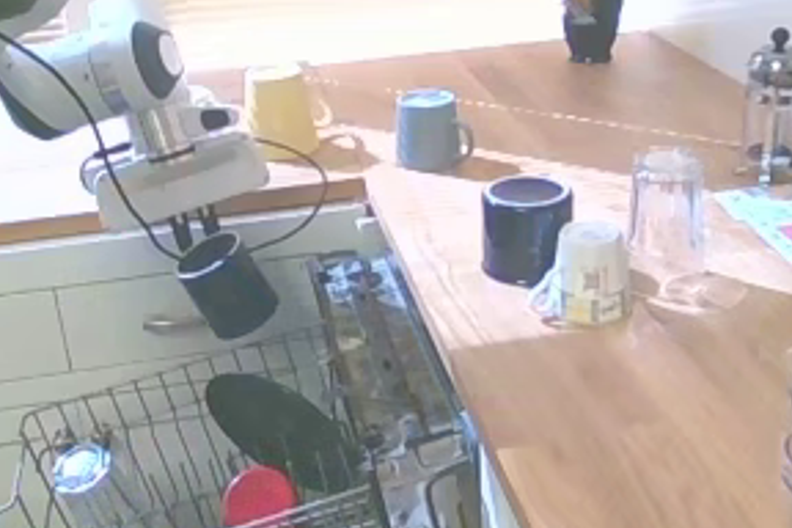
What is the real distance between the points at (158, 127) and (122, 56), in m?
0.124
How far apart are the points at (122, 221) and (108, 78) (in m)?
0.201
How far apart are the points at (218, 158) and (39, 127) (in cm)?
20.9
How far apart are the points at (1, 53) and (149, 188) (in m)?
0.282
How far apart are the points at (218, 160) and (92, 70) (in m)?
0.201
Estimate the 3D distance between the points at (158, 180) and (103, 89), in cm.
16.3
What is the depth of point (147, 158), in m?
1.234
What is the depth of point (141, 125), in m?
1.203
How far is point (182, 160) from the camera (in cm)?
124.2
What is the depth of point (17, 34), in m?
0.952
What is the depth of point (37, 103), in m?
1.097
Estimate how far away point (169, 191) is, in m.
1.241
